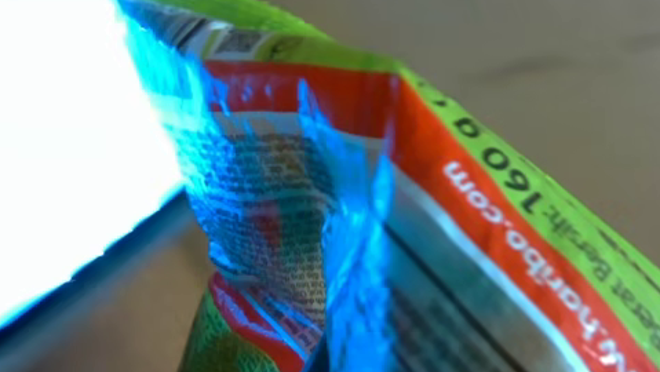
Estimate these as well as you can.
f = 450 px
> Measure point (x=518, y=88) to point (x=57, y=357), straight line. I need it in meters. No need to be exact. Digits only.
0.20
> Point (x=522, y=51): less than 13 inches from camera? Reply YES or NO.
YES
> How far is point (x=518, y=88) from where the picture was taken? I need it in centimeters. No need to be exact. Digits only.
17
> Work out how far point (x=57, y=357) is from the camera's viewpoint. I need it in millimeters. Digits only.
175
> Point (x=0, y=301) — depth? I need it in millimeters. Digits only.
97
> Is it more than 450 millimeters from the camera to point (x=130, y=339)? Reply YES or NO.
NO
